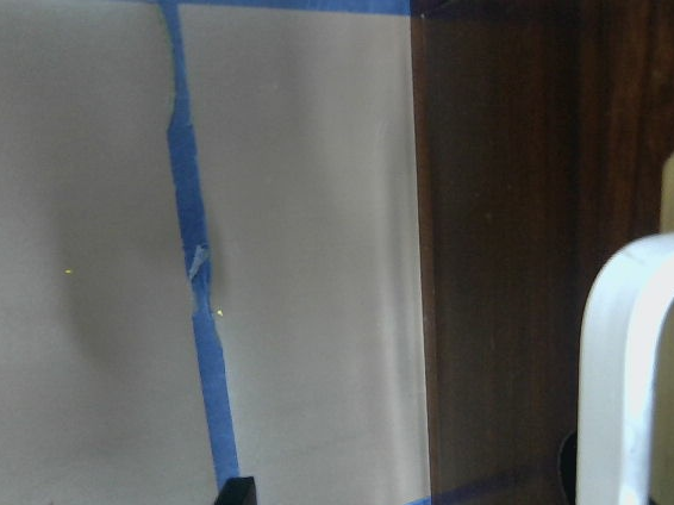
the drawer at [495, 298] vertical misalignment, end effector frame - Up: 48 millimetres
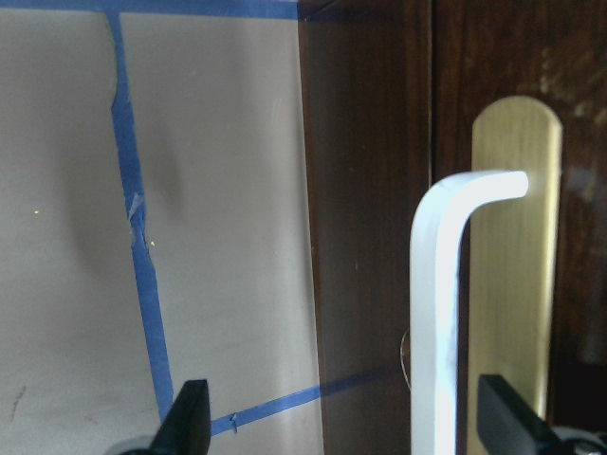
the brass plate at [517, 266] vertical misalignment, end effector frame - Up: 50 millimetres
